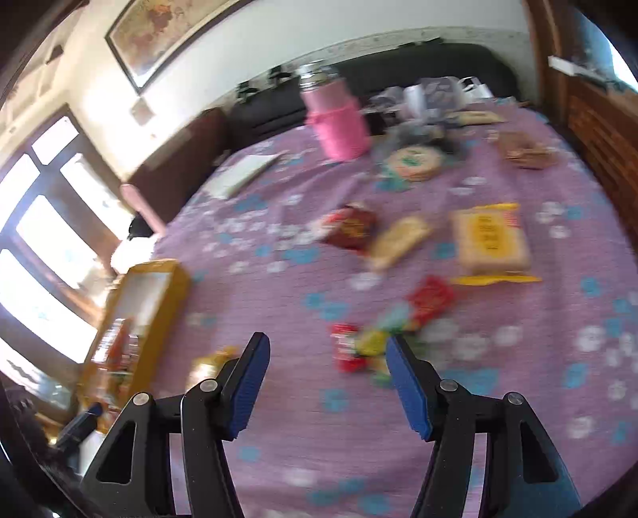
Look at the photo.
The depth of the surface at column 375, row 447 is 15cm.
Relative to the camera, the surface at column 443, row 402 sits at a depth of 7cm.
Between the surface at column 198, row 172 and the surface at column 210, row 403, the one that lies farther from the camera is the surface at column 198, row 172.
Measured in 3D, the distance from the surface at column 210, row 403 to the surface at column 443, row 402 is 8cm.
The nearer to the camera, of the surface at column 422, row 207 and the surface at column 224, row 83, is the surface at column 422, row 207.
